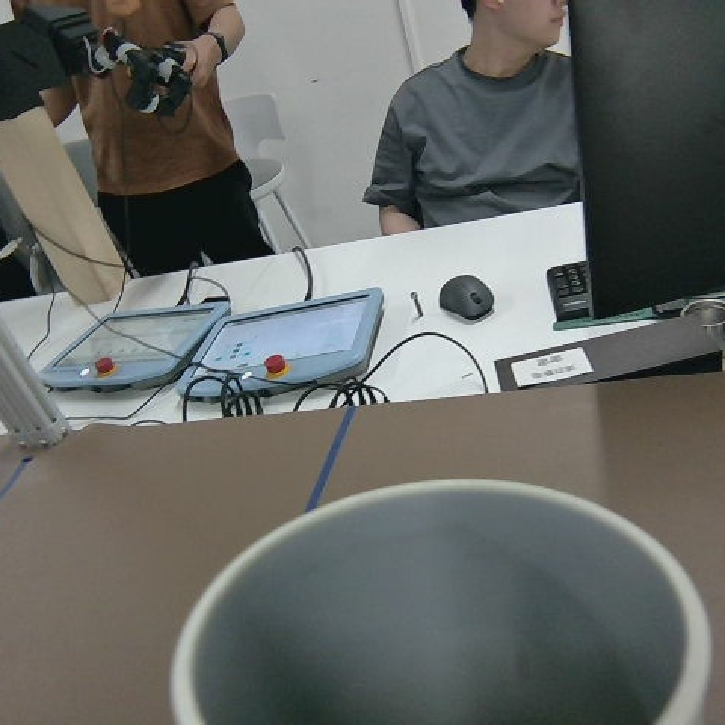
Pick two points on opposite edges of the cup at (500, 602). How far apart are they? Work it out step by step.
Real span ~ 9.0 cm
Endpoints: (198, 602), (700, 602)
Apparent span = 700 - 198 = 502 px
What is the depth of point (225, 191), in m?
1.807
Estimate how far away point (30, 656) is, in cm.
57.2
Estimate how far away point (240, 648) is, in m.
0.137
